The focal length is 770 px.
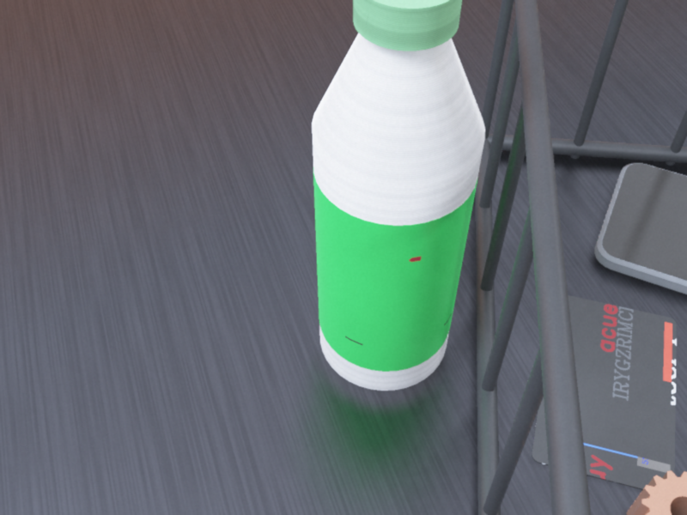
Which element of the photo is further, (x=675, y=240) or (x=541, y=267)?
(x=675, y=240)

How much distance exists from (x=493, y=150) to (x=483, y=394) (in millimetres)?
111

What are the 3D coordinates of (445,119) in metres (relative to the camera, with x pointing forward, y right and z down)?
(0.226, 0.030, -0.040)

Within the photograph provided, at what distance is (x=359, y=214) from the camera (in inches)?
9.66

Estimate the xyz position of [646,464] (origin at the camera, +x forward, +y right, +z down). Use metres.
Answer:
(0.301, 0.118, 0.081)

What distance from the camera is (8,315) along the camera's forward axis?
0.347m

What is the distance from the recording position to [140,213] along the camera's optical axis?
38.8 centimetres

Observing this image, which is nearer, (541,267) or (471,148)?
(541,267)

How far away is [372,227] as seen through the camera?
0.812ft

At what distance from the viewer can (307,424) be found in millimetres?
313

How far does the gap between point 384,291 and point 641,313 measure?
0.142 meters

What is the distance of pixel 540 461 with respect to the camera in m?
0.302

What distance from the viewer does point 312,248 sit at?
1.224 ft

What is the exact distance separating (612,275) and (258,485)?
0.189m

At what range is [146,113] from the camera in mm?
438

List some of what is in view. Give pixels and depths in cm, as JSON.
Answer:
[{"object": "bottle", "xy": [394, 192], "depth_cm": 23.4}]

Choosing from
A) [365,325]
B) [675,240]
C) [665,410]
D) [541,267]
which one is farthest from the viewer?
[675,240]

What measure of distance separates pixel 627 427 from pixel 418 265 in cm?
12.1
